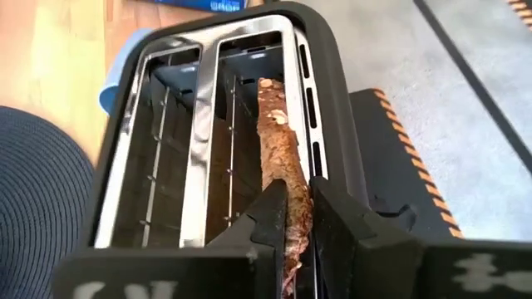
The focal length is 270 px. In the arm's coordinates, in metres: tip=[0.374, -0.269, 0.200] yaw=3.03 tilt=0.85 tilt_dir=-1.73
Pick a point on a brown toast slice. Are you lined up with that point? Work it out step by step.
Brown toast slice: pixel (279, 149)
Where the gripper would land if lowered straight down: (291, 194)
Gap right in the image ≈ -0.004 m
Gap up in the image ≈ 0.019 m
Image right, in the arm's axes = (cos(yaw), sin(yaw)) = (cos(3.03), sin(3.03)) = (-0.994, 0.111)
Image up, in the arm's axes = (-sin(yaw), cos(yaw)) = (-0.111, -0.994)
Move = gap right × image right + gap up × image up = -0.004 × (-0.994, 0.111) + 0.019 × (-0.111, -0.994) = (0.002, -0.019) m
Goal = tip + move = (0.374, -0.269) + (0.002, -0.019) = (0.376, -0.288) m
Length of the move = √(0.002² + (-0.019)²) = 0.019 m
Lined up (within 0.02 m)? 0.019 < 0.02, so yes
